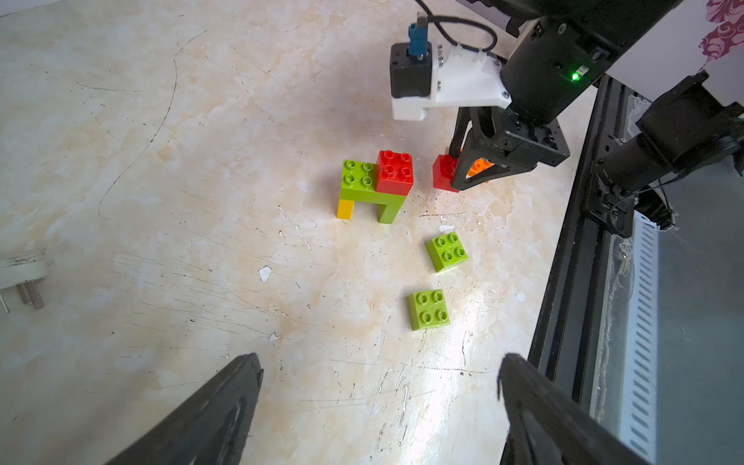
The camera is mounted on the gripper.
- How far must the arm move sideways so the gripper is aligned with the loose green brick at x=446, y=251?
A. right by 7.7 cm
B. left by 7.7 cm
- A. right by 7.7 cm
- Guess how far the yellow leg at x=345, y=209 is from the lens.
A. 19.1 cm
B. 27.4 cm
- B. 27.4 cm
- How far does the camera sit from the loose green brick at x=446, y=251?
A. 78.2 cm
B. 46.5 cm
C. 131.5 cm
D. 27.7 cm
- D. 27.7 cm
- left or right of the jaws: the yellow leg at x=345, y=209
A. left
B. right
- A. left
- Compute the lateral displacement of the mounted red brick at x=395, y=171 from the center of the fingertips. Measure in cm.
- right by 1.9 cm
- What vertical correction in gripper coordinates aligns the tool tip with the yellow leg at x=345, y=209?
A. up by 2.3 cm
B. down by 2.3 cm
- B. down by 2.3 cm
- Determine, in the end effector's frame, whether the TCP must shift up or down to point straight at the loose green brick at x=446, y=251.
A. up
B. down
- B. down
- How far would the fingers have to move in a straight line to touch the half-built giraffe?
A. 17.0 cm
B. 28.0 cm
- A. 17.0 cm
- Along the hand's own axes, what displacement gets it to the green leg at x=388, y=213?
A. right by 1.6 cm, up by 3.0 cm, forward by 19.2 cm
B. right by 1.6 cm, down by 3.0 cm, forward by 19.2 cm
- B. right by 1.6 cm, down by 3.0 cm, forward by 19.2 cm
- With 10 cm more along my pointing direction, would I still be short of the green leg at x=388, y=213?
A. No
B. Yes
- B. Yes
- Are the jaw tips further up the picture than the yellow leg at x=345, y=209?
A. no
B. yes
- A. no
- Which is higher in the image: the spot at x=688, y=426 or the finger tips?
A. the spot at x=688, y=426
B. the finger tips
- B. the finger tips
